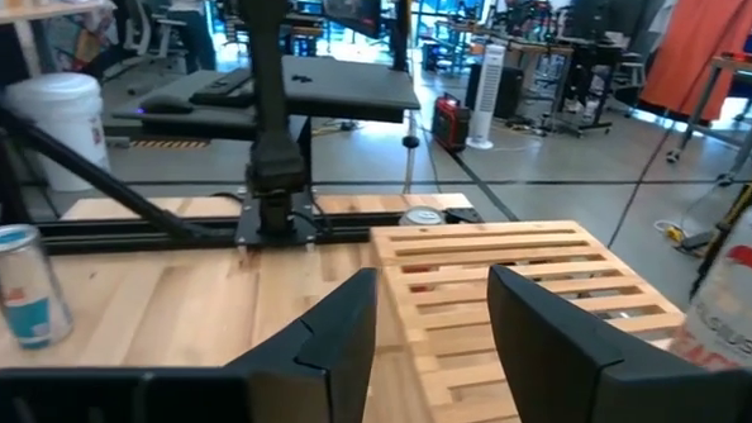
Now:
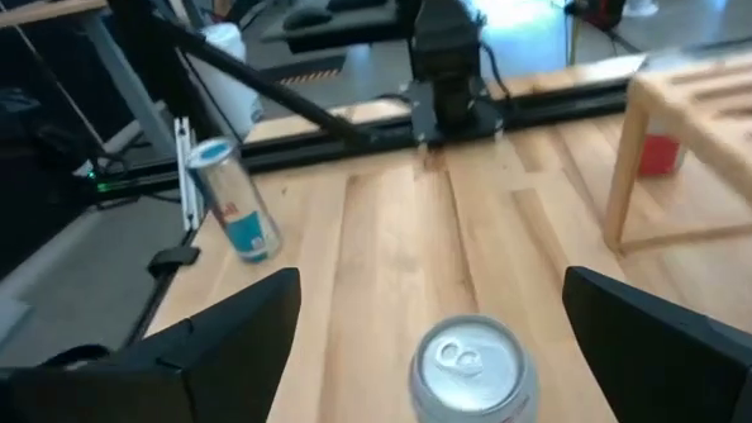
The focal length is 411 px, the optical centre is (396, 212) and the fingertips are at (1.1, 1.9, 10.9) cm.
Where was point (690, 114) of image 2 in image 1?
[385, 266]
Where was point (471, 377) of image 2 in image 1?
out of view
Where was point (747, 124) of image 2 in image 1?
[411, 278]
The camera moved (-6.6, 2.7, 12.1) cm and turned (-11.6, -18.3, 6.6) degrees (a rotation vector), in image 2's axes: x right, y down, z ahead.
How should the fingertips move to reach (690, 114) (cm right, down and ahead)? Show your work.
Same point in image 1: (385, 266)
Lens distortion: small
With the camera's turn undone = (385, 266) rotated by (11.6, 18.3, -6.6) degrees = (521, 176)
Shift in x = 521 - 690 = -169 px
Pixels from centre = 521 - 396 = 125 px
Depth = (focal length * move right - pixels from centre * move ahead) / shift = (411 * (-6.6) - 125 * 12.1) / (-169) = (-2712.6 - 1512.5) / (-169) = -4225.1 / (-169) = 25.0 cm
Right of the camera ≈ 18.1 cm
Down from the camera ≈ -6.0 cm
From the fingertips = (right, down, depth) - fingertips = (18.1, -6.0, 25.0) - (1.1, 1.9, 10.9) = (17.0, -7.9, 14.1) cm
Between the fingers? no
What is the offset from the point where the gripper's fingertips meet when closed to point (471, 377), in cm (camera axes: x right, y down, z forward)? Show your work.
Same point in image 1: out of view, so can't triangulate
Estimated depth ≈ 19.4 cm
Right of the camera = (x - centre x) * depth / focal length = (471 - 396) * 19.4 / 411 = 3.5 cm
Down from the camera = (y - centre y) * depth / focal length = (377 - 212) * 19.4 / 411 = 7.8 cm
From the fingertips = (right, down, depth) - fingertips = (3.5, 7.8, 19.4) - (1.1, 1.9, 10.9) = (2.4, 5.9, 8.5) cm
Between the fingers? no
